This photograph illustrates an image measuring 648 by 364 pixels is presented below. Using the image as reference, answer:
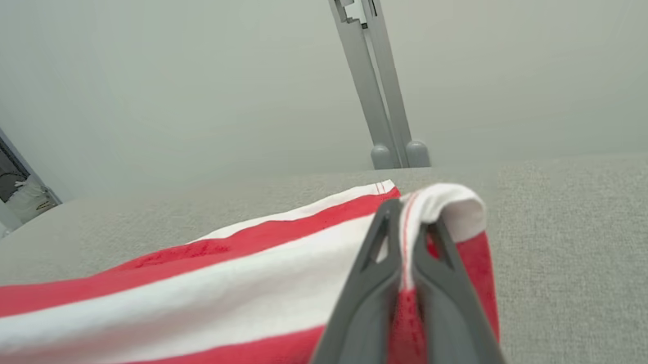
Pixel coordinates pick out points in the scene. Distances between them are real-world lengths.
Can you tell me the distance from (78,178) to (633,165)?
4.078 ft

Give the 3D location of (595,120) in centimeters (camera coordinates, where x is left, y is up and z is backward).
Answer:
(-42.9, 9.7, -57.5)

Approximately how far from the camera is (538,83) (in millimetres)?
580

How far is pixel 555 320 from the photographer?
0.688 feet

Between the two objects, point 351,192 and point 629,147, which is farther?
point 629,147

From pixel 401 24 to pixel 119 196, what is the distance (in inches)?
18.70

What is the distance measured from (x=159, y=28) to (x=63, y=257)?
482 millimetres

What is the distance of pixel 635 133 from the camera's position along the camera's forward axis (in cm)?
56.1

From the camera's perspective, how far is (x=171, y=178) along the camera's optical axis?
1.029 metres

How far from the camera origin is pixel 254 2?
0.690 meters

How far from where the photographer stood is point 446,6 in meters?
0.573

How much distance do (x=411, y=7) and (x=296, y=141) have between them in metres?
0.350

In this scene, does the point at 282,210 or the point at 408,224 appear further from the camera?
the point at 282,210

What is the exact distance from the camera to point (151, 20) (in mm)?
793

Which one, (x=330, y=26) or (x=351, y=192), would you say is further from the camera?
(x=330, y=26)

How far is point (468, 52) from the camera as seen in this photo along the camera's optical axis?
23.53 inches

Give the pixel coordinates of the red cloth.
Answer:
(115, 342)

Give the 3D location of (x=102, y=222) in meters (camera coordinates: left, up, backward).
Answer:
(0.261, -0.049, -0.532)
